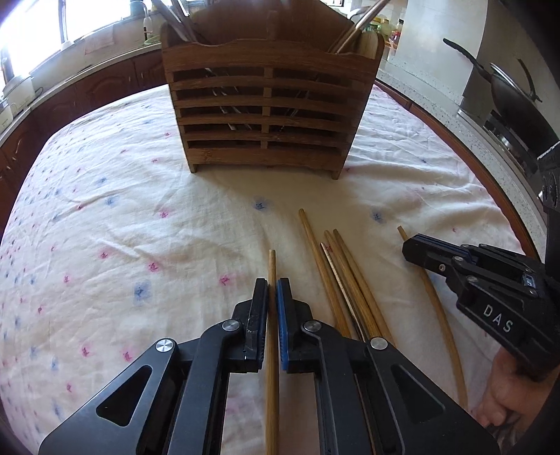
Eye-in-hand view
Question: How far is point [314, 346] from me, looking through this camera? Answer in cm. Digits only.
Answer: 7.0

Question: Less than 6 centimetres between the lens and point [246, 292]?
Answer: no

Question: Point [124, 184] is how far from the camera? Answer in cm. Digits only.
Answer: 17.3

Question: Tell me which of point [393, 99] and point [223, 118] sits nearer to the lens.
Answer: point [223, 118]

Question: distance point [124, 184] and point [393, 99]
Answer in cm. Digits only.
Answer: 57.1

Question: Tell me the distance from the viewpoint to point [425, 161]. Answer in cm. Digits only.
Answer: 23.6

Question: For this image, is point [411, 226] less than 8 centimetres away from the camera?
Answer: no

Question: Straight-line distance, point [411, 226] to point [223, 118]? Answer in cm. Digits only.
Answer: 18.4

